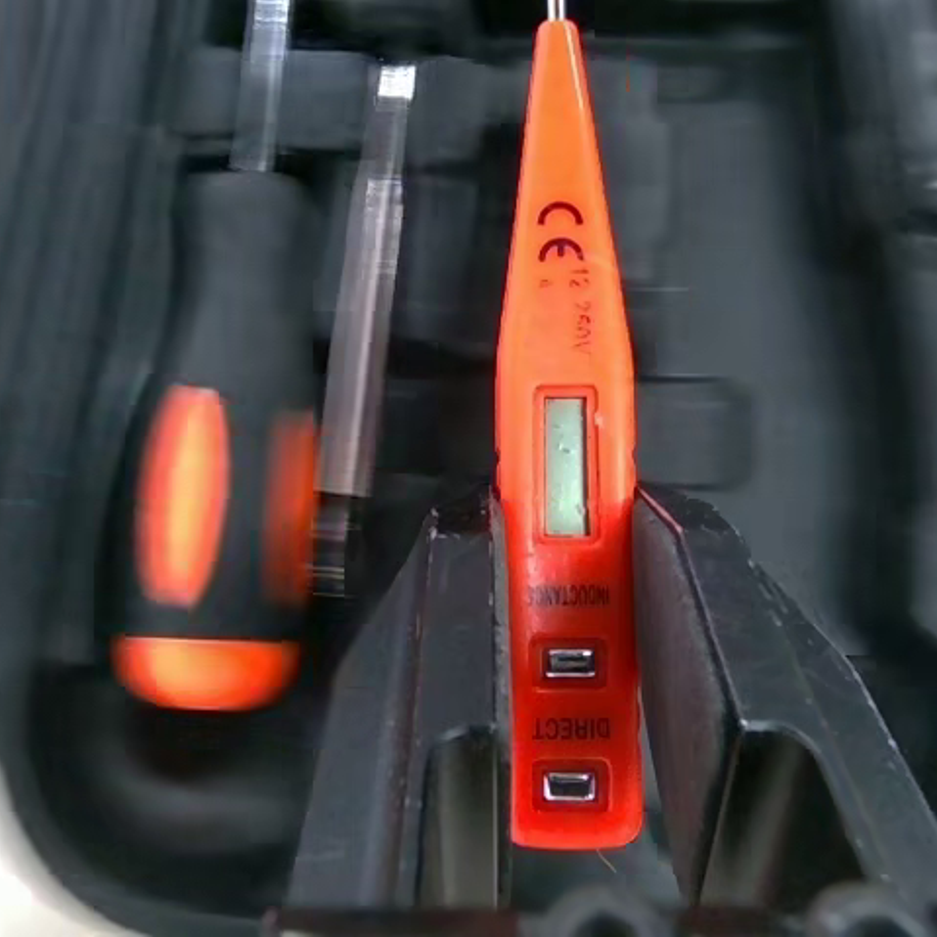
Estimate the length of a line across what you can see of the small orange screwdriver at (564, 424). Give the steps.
True size ≈ 1.7 cm
Opposite edges: (498, 425), (635, 423)
Apparent size = √((635 − 498)² + (425 − 423)²) = 137 px
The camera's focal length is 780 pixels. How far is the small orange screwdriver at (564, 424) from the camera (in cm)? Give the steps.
Depth = focal length × true size / apparent size = 780 × 1.7 / 137 = 9.7 cm
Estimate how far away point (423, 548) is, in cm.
8.3
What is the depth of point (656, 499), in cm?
9.2
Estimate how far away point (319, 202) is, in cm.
12.3
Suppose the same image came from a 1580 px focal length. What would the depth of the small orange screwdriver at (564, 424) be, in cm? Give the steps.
Depth = focal length × true size / apparent size = 1580 × 1.7 / 137 = 19.6 cm
